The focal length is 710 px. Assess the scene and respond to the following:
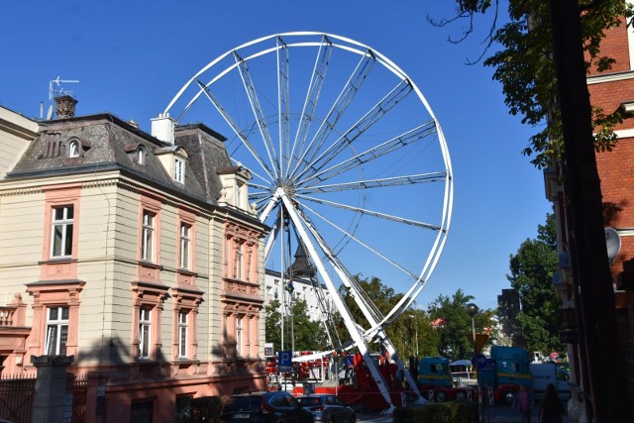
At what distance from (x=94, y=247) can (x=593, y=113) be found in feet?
55.1

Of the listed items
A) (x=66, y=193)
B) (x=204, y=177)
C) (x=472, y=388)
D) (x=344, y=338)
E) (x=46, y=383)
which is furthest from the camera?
(x=344, y=338)

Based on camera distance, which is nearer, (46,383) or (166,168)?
(46,383)

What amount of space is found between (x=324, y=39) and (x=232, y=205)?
11709 millimetres

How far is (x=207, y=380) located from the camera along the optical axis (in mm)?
29766

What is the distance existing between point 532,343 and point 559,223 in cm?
5033

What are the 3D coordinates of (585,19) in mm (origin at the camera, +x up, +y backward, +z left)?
(3681, -13508, -5151)

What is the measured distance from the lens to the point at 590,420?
13773 millimetres

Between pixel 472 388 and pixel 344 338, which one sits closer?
pixel 472 388

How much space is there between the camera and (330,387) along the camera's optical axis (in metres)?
41.8

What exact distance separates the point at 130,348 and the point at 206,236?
7667 mm

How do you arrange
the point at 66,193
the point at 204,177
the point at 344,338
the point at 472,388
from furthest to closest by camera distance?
the point at 344,338, the point at 472,388, the point at 204,177, the point at 66,193

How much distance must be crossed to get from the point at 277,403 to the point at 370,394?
17.5m

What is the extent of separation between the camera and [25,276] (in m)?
25.3

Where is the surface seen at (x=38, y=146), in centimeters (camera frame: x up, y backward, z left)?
(256, -2758, 1090)

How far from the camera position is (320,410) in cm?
2592

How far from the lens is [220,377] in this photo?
1208 inches

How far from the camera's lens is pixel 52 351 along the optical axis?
24.5m

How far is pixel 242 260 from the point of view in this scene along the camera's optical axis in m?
34.8

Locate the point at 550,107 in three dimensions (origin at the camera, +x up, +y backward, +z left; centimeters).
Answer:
(235, -1594, -527)

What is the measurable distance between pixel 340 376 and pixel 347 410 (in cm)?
2525

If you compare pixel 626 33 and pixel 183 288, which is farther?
pixel 183 288

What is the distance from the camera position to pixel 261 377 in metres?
34.9
